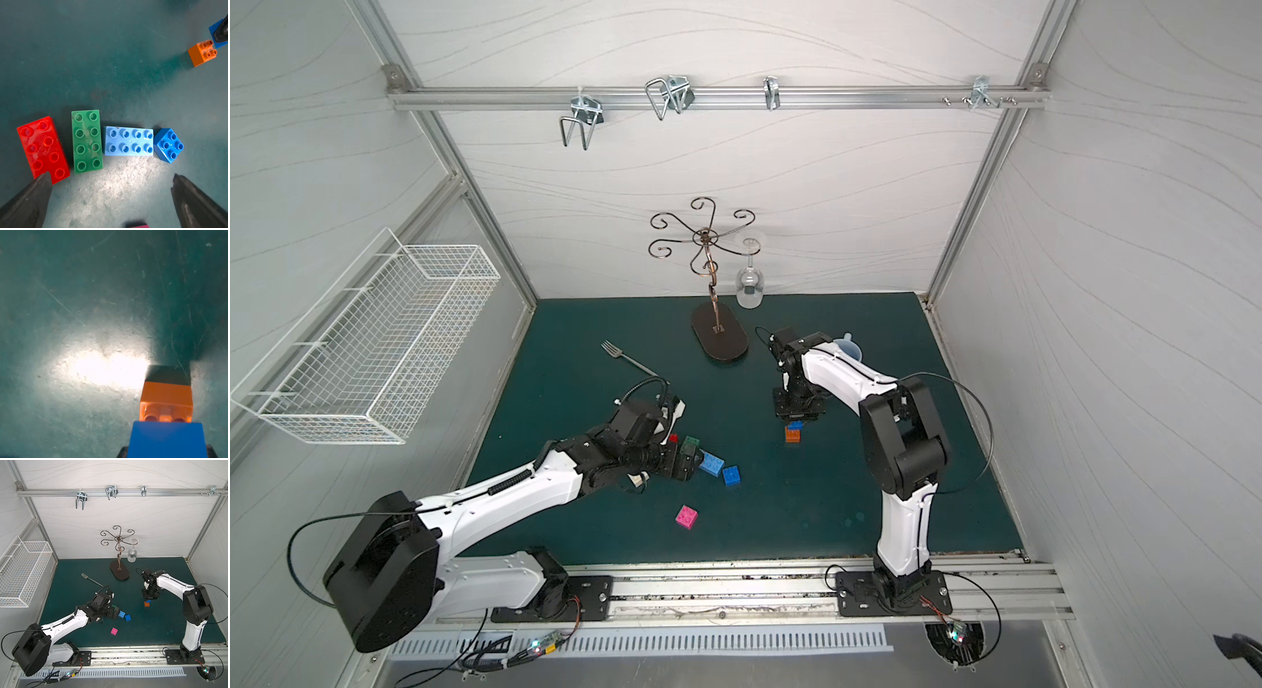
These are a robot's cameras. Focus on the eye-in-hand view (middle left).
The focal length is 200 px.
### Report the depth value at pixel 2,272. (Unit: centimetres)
13.1 centimetres

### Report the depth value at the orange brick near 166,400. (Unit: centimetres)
11.2 centimetres

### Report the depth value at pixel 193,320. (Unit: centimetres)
11.1 centimetres

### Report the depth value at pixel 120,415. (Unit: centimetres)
15.1 centimetres

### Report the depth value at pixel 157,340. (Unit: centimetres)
12.1 centimetres

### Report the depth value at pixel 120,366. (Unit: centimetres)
13.5 centimetres

